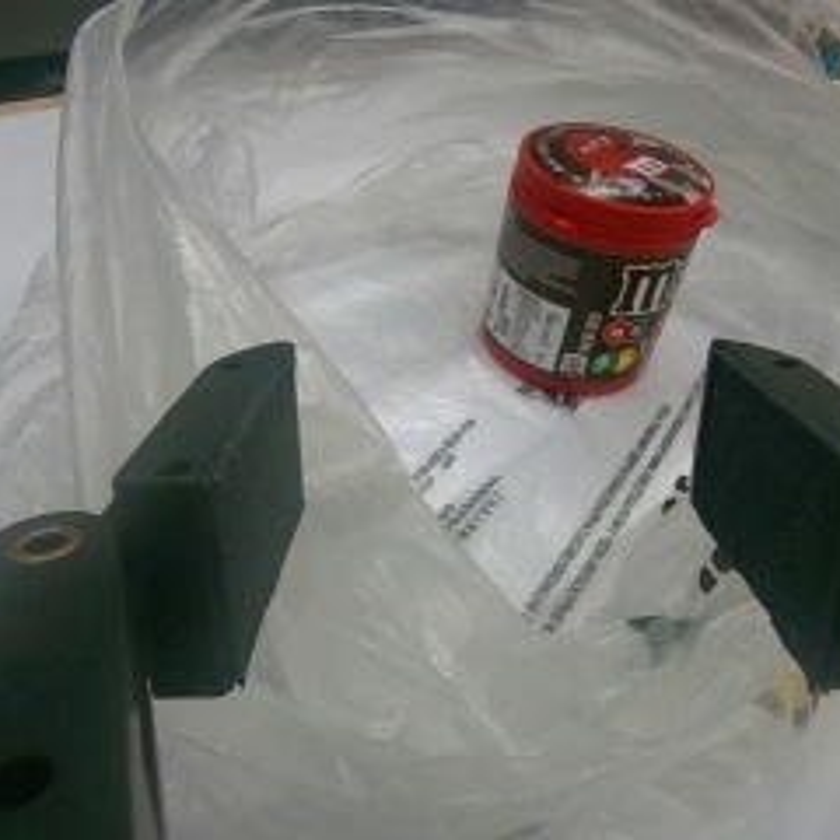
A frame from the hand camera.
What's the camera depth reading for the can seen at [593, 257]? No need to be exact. 23 centimeters.
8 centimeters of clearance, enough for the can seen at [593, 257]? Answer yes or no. Yes.
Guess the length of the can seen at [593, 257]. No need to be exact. 9 centimeters.
